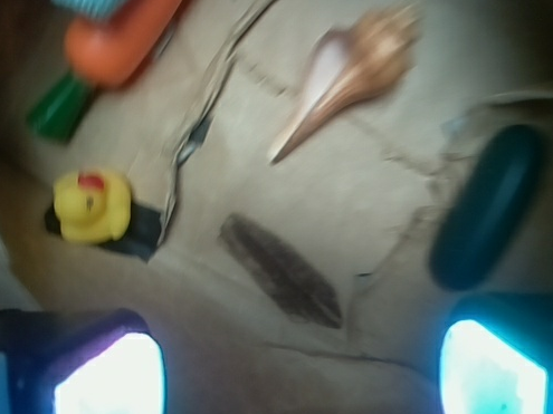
In camera coordinates, the brown paper at pixel column 369, row 196 has a depth of 16 cm.
Seen from the camera, the seashell at pixel column 352, row 73 lies at a depth of 14 cm.
The estimated distance from the brown paper at pixel column 369, row 196 to the green bar at pixel column 488, row 205 is 5 cm.
From where the picture was taken, the wood chip at pixel column 280, row 270 is about 17 cm away.
From where the picture was taken, the green bar at pixel column 488, row 205 is about 14 cm away.
